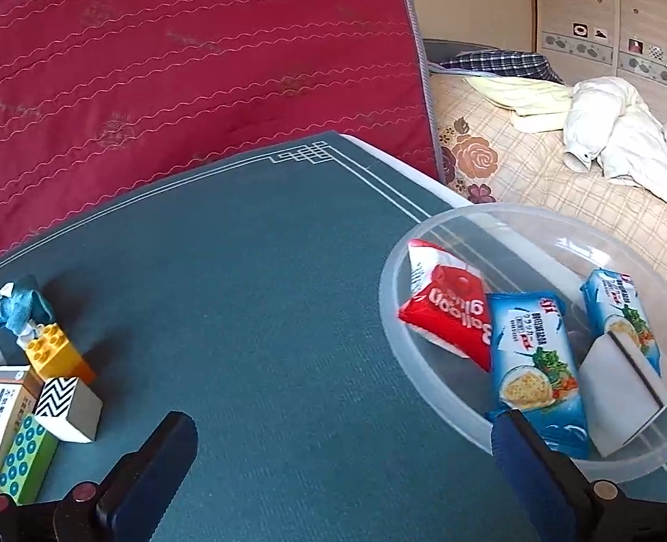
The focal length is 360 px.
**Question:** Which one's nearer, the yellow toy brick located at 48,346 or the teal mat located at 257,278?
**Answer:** yellow toy brick

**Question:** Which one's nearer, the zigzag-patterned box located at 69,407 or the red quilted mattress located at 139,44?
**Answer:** zigzag-patterned box

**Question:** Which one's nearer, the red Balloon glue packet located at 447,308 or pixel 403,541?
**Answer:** pixel 403,541

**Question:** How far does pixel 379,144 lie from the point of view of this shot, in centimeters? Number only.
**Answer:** 69.0

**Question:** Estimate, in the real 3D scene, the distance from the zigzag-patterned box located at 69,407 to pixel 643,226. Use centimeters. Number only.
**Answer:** 101.3

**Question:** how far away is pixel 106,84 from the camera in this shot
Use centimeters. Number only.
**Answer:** 44.1

